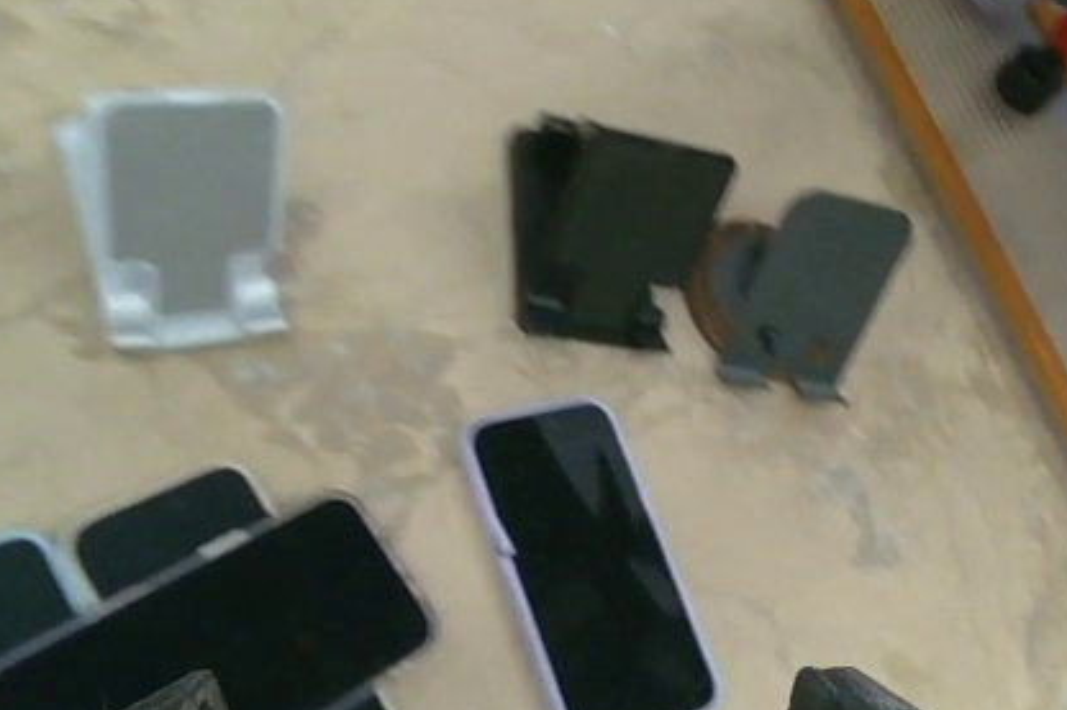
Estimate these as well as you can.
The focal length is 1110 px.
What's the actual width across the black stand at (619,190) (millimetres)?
91 mm
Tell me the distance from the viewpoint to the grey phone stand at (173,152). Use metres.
0.381 m
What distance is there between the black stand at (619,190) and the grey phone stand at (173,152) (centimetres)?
17.8 cm
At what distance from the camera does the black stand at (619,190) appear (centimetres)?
46.3 cm
